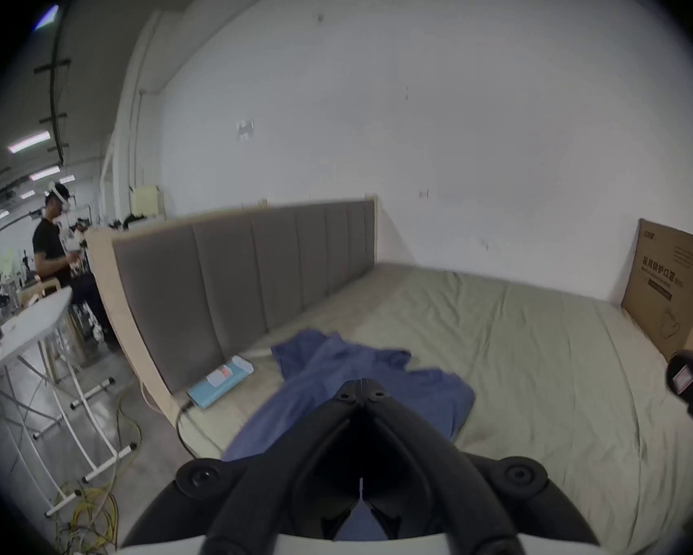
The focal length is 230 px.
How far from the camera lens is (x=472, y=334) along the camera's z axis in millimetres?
578

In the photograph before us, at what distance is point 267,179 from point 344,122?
0.710 metres

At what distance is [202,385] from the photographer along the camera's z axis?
1.332 feet

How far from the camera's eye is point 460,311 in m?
0.706

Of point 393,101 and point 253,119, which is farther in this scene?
point 253,119

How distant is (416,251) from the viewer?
1193 millimetres

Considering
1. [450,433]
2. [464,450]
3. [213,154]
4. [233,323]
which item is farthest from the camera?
[213,154]

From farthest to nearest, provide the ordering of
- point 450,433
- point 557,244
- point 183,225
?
point 557,244, point 183,225, point 450,433

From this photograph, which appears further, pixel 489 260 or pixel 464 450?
pixel 489 260

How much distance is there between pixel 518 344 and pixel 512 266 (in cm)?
61.5

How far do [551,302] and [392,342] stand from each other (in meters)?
0.764

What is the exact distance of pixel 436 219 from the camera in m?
1.092

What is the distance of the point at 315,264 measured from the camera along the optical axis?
78.3 centimetres

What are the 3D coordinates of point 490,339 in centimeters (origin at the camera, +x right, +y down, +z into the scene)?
(39.8, 17.0, 54.5)

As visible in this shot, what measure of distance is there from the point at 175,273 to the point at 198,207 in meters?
2.293

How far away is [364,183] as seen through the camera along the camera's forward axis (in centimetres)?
121.5

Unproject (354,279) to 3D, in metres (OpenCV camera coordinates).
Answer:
(0.034, 0.011, 1.046)

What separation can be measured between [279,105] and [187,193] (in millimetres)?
1648

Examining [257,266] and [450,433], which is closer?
[450,433]

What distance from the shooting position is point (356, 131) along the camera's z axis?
1.136 meters

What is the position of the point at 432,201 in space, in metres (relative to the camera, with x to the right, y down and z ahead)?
(0.426, -0.385, 1.075)

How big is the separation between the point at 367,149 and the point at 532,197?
88.2 cm

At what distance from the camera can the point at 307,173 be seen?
4.488 feet
